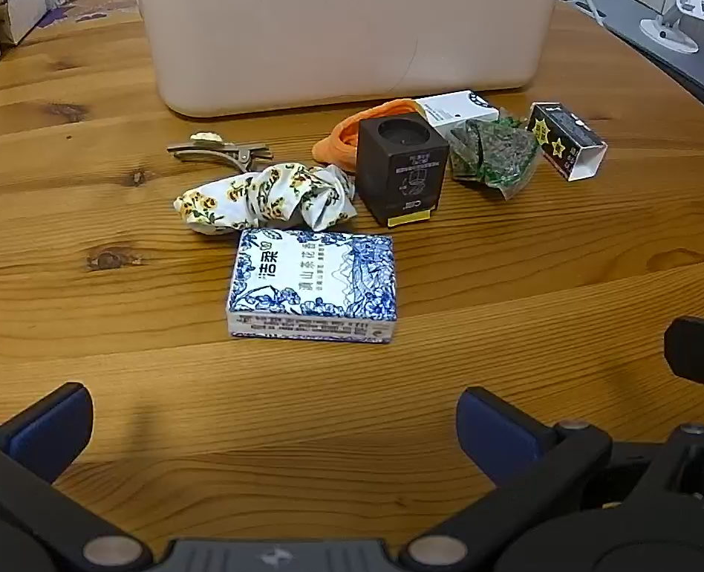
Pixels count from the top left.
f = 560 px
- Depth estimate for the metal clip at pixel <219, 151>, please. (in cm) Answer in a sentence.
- The camera depth at the metal clip at pixel <219, 151> is 28.1 centimeters.
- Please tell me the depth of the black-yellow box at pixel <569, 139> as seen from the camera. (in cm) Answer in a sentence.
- The estimated depth of the black-yellow box at pixel <569, 139> from the camera is 29.9 centimeters.
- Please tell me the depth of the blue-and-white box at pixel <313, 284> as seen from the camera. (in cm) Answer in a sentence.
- The blue-and-white box at pixel <313, 284> is at a depth of 20.8 centimeters.
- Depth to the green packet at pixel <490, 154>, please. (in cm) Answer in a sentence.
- From where the picture was taken, the green packet at pixel <490, 154> is about 27.2 centimeters away.
